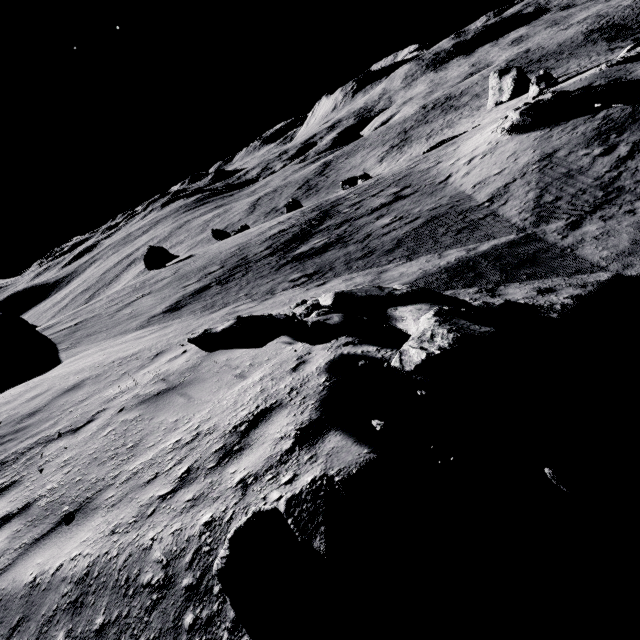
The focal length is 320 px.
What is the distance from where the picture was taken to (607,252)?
8.61 meters

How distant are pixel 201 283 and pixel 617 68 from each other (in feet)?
95.9

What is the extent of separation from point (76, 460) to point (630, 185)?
56.6 feet

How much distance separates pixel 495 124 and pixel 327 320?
26.3m

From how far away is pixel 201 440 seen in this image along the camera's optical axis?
3.85 metres

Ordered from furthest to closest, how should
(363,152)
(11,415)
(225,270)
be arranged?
(363,152) → (225,270) → (11,415)

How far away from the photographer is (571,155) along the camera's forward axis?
1398cm

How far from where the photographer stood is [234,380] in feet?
18.7

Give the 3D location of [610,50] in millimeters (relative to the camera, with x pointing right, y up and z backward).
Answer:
(46242, 42899, -50938)

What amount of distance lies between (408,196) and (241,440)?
1783cm

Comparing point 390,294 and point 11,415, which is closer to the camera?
point 390,294

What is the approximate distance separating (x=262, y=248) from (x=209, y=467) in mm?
17464

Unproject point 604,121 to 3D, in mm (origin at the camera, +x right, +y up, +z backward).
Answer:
(13176, 9193, -14820)

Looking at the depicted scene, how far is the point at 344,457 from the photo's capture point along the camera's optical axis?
2.40 meters

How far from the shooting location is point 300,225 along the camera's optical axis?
2088 cm

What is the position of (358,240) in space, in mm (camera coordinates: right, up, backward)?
(1799, 3715, -14953)

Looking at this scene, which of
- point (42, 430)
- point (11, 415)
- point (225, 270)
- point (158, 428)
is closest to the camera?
point (158, 428)

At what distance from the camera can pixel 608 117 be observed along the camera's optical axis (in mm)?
14984

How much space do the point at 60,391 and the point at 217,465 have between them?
755 cm

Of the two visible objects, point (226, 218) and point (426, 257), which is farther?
point (226, 218)

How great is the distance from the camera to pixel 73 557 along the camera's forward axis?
2654mm

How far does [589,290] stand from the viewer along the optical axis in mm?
6391
